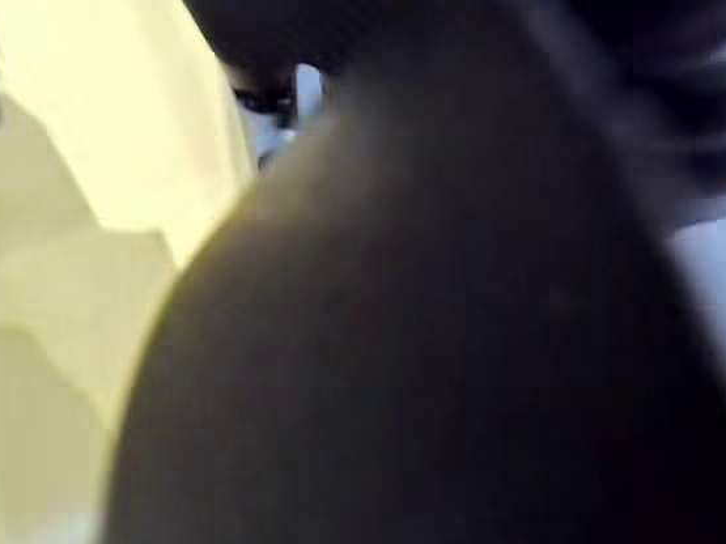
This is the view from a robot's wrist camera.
[request] From the camera's point of view, is point [34, 213] more than 20 centimeters away? Yes or no?
[reply] no
[request] If you stretched a string from point [237, 62] straight to point [249, 328], how long would it be, in cm?
[reply] approximately 4.4 centimeters
[request] Please verify whether the lens is less than 10 centimeters from point [249, 328]. Yes or no?
[reply] yes
